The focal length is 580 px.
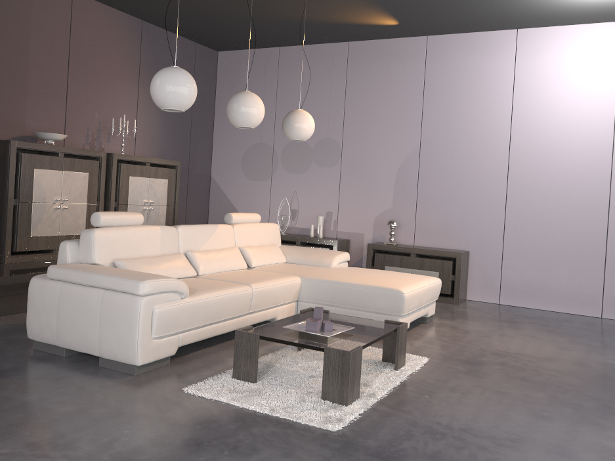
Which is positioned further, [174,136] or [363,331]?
[174,136]

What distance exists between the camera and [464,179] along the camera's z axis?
6526 millimetres

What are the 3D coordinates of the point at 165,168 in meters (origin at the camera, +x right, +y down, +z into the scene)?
(-1.65, -0.72, 6.73)

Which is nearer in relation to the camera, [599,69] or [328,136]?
[599,69]

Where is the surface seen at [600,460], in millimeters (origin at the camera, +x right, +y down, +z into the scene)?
(1247, 976, 2516)

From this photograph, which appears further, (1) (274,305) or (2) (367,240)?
(2) (367,240)

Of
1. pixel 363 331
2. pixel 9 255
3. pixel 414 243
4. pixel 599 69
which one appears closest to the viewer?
pixel 363 331

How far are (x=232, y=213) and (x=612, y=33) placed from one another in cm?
423

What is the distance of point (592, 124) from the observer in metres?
5.91

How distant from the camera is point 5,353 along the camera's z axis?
3.50 meters

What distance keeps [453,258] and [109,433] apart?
474 cm

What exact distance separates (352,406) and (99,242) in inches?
75.8

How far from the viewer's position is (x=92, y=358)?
3516 mm

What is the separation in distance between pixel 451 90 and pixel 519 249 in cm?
194

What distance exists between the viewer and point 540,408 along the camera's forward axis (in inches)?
123

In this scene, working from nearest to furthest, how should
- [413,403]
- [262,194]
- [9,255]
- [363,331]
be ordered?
[413,403]
[363,331]
[9,255]
[262,194]

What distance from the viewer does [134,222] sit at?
4131mm

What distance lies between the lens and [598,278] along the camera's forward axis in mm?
5928

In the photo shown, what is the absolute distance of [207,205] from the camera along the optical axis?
815 cm

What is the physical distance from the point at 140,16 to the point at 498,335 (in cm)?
513

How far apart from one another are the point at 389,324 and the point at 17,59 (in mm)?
4278

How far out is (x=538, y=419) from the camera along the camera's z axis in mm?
2951

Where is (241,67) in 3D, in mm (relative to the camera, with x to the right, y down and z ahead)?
(-909, -2228, 7883)
